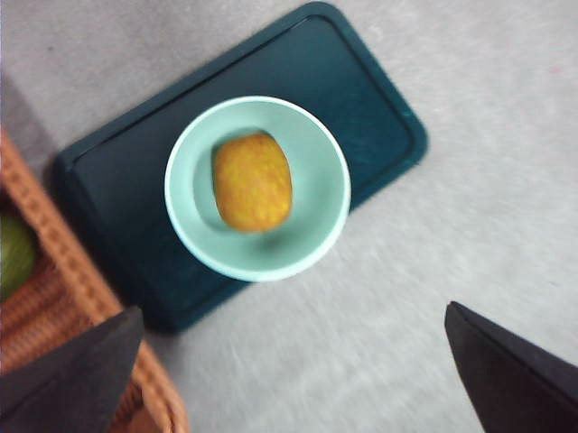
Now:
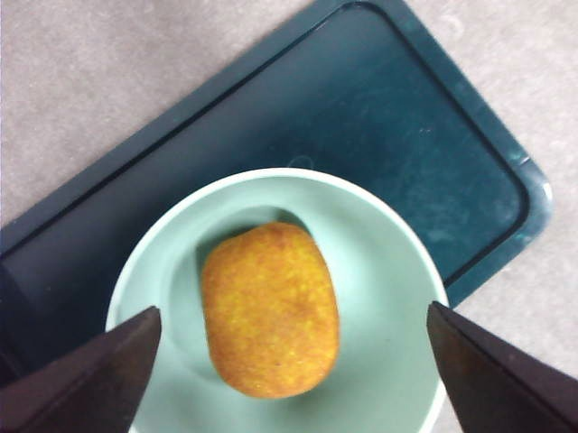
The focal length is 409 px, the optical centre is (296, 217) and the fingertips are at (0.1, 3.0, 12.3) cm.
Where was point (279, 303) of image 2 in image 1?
[258, 172]
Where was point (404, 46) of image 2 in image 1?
[344, 43]
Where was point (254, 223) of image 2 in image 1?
[245, 136]
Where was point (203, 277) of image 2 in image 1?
[216, 159]
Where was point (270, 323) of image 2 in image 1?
[252, 182]
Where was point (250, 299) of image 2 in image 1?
[242, 168]
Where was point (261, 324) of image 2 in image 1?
[247, 182]
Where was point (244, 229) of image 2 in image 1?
[239, 139]
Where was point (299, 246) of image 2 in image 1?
[271, 145]
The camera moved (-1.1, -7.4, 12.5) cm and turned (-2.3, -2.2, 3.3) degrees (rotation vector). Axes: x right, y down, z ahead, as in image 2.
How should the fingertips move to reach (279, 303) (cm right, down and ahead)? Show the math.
In image 1: (258, 172)
Lens distortion: small
Without the rotation = (258, 172) rotated by (2.3, 2.2, -3.3) degrees = (271, 157)
Shift in y = 157 - 303 = -146 px
Pixels from centre = 157 - 217 = -60 px
Depth = (focal length · move down - pixels from centre · move ahead) / shift = (409 · (-7.4) - (-60) · 12.5) / (-146) = (-3026.6 - (-750)) / (-146) = -2276.6 / (-146) = 15.6 cm
Right of the camera = (x - centre x) · depth / focal length = (279 - 296) · 15.6 / 409 = -0.6 cm
Down from the camera = (y - centre y) · depth / focal length = (303 - 217) · 15.6 / 409 = 3.3 cm
Offset = (right, down, depth) - fingertips = (-0.6, 3.3, 15.6) - (0.1, 3.0, 12.3) = (-0.7, 0.3, 3.3) cm
Would closing now pinch that exact spot? no
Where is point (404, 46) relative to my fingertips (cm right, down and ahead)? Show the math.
In image 1: (344, 43)
Lens distortion: small
Without the rotation = (344, 43) rotated by (2.3, 2.2, -3.3) degrees = (350, 19)
Shift in x = 350 - 404 = -54 px
Pixels from centre = 350 - 296 = 54 px
Depth = (focal length · move right - pixels from centre · move ahead) / shift = (409 · (-1.1) - 54 · 12.5) / (-54) = (-449.9 - 675) / (-54) = -1124.9 / (-54) = 20.8 cm
Right of the camera = (x - centre x) · depth / focal length = (404 - 296) · 20.8 / 409 = 5.5 cm
Down from the camera = (y - centre y) · depth / focal length = (46 - 217) · 20.8 / 409 = -8.7 cm
Offset = (right, down, depth) - fingertips = (5.5, -8.7, 20.8) - (0.1, 3.0, 12.3) = (5.4, -11.7, 8.5) cm
Would closing now pinch that exact spot? no
